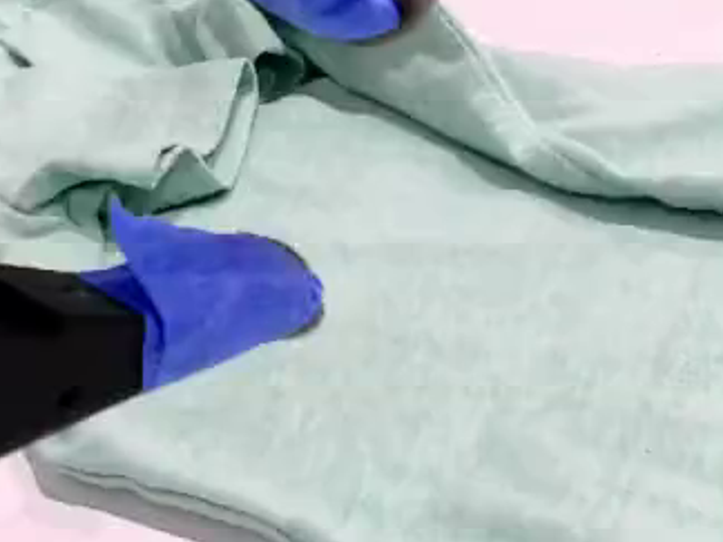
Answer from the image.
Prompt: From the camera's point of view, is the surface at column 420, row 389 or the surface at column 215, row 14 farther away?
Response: surface at column 215, row 14

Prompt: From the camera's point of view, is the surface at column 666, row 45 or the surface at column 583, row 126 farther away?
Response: surface at column 666, row 45

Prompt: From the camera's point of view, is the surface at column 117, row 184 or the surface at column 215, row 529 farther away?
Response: surface at column 117, row 184

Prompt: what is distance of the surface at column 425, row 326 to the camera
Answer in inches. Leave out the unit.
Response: 7.1

